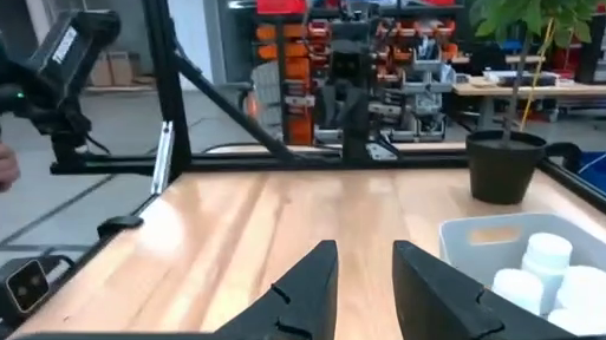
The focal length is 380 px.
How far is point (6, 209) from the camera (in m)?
2.647
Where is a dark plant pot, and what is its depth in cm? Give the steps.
Pixel: (503, 165)
Opposite edges: (469, 163), (533, 171)
Size in the image = sqrt((533 - 469)**2 + (171 - 163)**2) = 64 px
Real size ~ 9.4 cm
Distance from the camera = focal length * real size / size in the image = 380 * 9.4 / 64 = 55.8 cm
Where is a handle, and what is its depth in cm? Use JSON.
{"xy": [566, 150], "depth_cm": 75.9}
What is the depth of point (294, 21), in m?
2.570
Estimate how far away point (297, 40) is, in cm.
261.9
